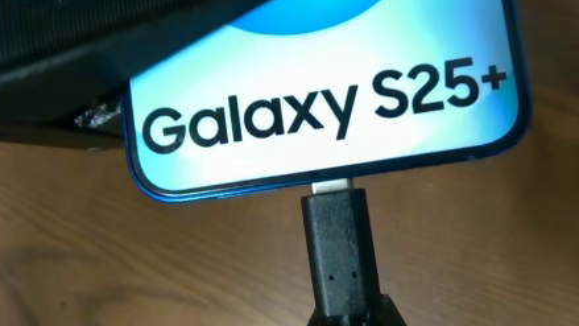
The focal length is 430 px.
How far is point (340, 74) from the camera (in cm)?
7.7
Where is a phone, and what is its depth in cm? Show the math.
Location: (362, 82)
Edge pixels: (130, 98), (518, 39)
Span in pixels = √((518 - 130)² + (98 - 39)²) = 392 px
Real span ≈ 7.2 cm
Distance from the camera = focal length · real span / span in pixels = 430 · 7.2 / 392 = 7.9 cm
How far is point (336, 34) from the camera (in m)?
0.077
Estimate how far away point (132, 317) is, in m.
0.311
